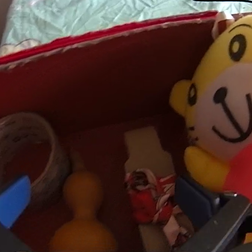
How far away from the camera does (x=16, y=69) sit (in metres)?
0.195

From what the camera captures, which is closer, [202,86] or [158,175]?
[202,86]

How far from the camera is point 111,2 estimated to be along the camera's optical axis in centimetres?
40.6

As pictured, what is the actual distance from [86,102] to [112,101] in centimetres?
2.4

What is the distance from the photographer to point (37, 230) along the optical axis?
0.782ft

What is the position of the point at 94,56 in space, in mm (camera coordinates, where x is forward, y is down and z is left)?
(203, -52, 24)

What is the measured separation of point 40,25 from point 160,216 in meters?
0.331

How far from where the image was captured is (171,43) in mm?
207

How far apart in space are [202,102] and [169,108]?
97mm

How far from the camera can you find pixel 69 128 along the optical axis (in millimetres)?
281

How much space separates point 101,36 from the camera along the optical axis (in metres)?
0.192

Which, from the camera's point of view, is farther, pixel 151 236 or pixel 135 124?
pixel 135 124

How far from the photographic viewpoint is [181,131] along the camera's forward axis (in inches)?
10.95

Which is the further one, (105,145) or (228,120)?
(105,145)

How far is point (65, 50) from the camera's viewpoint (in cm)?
19.1

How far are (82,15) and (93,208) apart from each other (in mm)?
294

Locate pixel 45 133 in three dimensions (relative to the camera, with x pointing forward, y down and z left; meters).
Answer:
(0.256, 0.008, 0.076)
